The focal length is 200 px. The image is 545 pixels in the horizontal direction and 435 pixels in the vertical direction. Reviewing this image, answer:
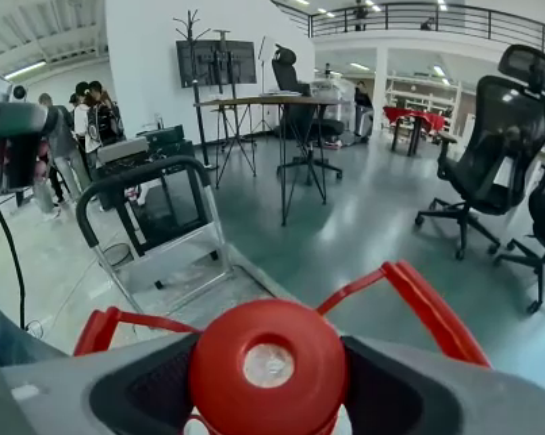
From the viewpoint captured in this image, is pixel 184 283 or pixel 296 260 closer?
pixel 296 260

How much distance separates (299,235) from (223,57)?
117.57 inches

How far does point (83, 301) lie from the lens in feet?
3.572

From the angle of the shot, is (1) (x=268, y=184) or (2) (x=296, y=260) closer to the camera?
(2) (x=296, y=260)

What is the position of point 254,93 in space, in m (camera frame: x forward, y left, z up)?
(3.271, 0.295, 2.127)

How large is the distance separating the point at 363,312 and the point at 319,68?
7206 mm

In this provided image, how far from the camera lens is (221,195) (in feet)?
5.678

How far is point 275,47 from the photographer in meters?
3.134

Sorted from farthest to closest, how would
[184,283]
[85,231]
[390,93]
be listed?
[390,93]
[184,283]
[85,231]

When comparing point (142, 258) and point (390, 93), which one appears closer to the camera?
point (142, 258)

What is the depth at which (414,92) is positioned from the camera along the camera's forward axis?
14.819ft

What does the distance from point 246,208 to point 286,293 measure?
0.802 metres

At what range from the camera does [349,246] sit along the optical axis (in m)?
1.104

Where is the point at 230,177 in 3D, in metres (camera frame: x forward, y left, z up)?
(2.082, 0.429, 0.414)

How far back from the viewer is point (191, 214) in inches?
53.20

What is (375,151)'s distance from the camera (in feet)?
9.880

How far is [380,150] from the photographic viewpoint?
312.0cm

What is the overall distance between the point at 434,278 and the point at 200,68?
3.501 metres

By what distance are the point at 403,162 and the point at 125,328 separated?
3467 millimetres

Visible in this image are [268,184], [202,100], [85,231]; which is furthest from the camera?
[202,100]

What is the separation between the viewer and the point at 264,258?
3.438ft

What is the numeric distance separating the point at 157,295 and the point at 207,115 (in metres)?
2.854

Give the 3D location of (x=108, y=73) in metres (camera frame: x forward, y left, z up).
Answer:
(2.668, 2.828, 2.604)
